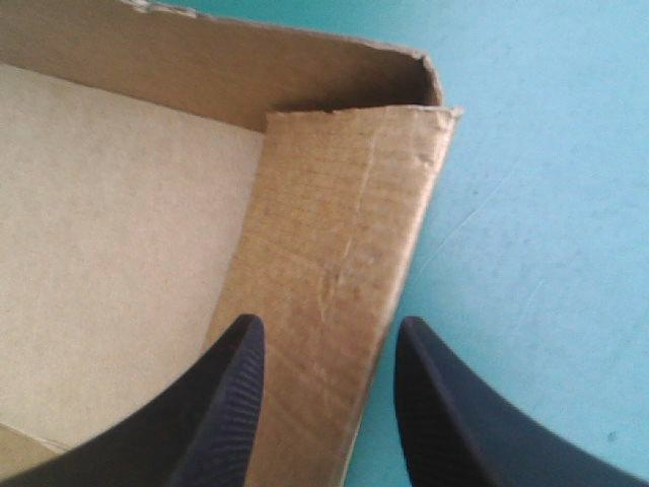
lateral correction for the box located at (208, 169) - left
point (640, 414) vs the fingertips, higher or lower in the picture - lower
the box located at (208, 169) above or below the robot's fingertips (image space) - above
